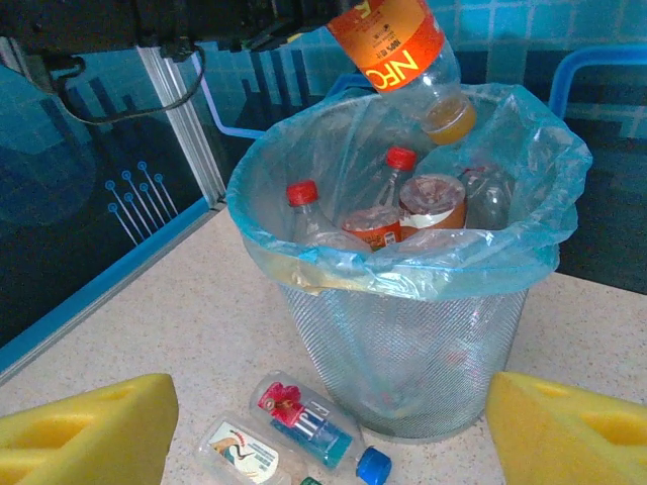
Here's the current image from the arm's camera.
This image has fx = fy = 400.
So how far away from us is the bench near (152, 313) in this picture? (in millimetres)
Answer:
636 millimetres
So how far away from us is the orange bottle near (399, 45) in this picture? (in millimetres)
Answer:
243 millimetres
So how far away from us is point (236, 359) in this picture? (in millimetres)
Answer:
538 millimetres
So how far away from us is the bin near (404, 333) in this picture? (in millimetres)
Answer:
277 millimetres
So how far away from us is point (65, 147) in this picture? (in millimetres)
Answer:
657 millimetres
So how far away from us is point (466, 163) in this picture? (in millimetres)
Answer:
362 millimetres
